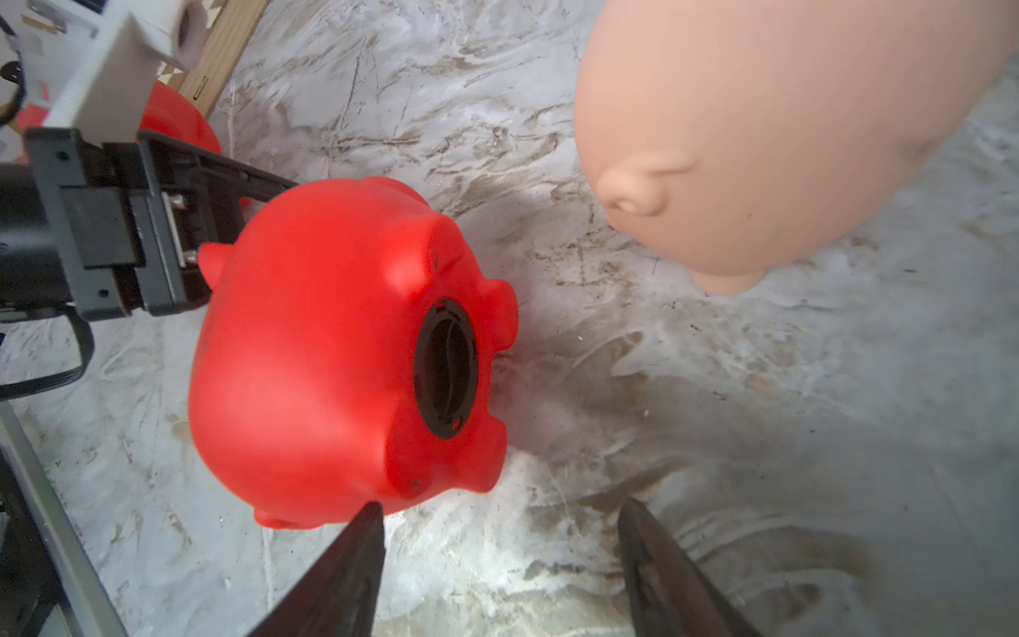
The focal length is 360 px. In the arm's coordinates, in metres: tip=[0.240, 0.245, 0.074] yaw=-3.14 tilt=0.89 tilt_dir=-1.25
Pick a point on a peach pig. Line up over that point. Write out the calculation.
Peach pig: at (771, 128)
Spot straight below the gripper: (556, 501)
Error right in the picture ≈ 0.071 m
Error up in the picture ≈ 0.078 m
Picture right, in the arm's axes = (cos(yaw), sin(yaw)) = (cos(-3.14), sin(-3.14)) = (-1.000, -0.002)
Picture up, in the arm's axes = (-sin(yaw), cos(yaw)) = (0.002, -1.000)
Move = error right × picture right + error up × picture up = 0.071 × (-1.000, -0.002) + 0.078 × (0.002, -1.000) = (-0.071, -0.078) m
Target = tip + move = (0.240, 0.245) + (-0.071, -0.078) = (0.169, 0.167) m
Length of the move = √((-0.071)² + (-0.078)²) = 0.105 m
Lined up before moving (within 0.02 m)? 0.105 ≥ 0.02, so no
